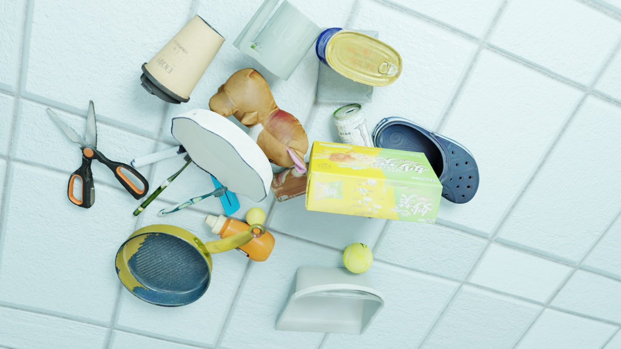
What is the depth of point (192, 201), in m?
0.854
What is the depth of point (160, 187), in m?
0.869
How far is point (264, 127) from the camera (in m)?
0.704
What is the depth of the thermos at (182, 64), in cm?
73.7
